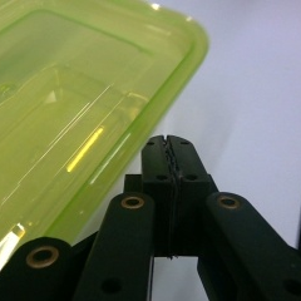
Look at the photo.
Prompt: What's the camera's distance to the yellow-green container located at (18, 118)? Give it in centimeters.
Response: 15.0 centimeters

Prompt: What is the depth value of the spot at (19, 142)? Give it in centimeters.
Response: 14.2 centimeters

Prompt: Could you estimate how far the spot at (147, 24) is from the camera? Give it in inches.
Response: 8.2 inches

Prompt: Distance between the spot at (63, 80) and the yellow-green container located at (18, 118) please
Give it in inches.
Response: 1.5 inches

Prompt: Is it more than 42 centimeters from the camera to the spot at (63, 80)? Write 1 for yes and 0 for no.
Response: 0

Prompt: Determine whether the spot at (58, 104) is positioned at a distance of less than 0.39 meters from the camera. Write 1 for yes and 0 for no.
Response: 1

